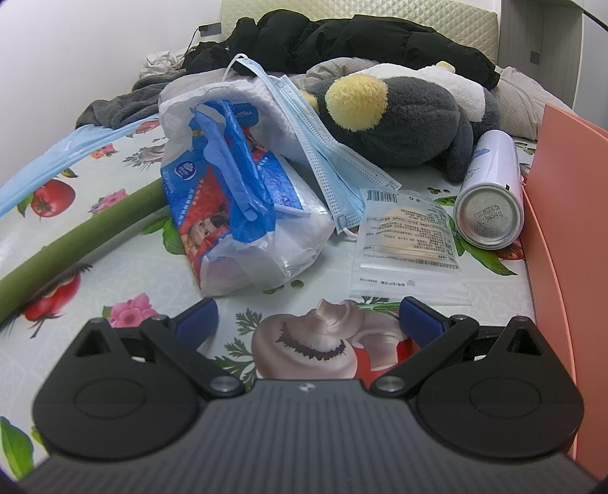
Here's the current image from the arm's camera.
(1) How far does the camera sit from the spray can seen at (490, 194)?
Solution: Looks like 17.5 cm.
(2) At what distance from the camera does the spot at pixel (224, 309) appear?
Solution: The spot at pixel (224, 309) sits about 15.7 cm away.
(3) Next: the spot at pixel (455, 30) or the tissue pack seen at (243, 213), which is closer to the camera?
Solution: The closer one is the tissue pack seen at (243, 213).
